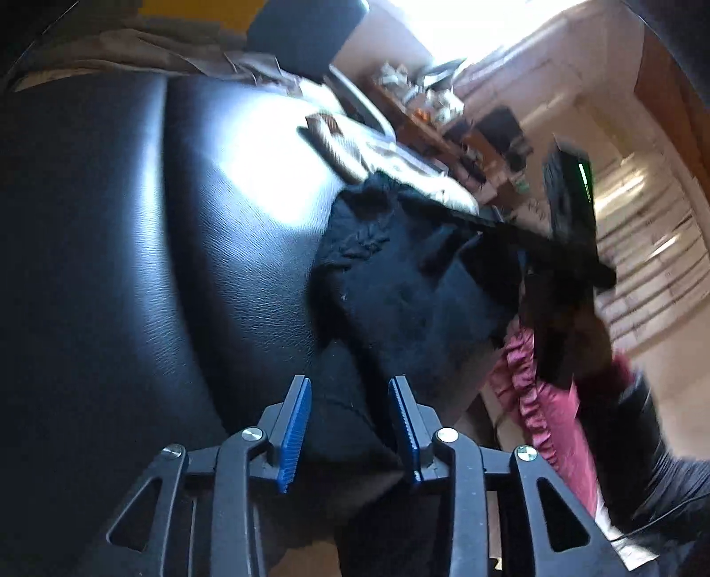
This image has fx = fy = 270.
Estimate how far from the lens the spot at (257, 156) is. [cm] 23.8 centimeters
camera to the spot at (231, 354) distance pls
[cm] 15.0 centimeters
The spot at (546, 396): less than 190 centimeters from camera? Yes
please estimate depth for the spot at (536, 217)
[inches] 91.0 inches
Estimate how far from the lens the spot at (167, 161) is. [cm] 16.8 centimeters
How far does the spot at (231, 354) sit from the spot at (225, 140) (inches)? 8.5 inches
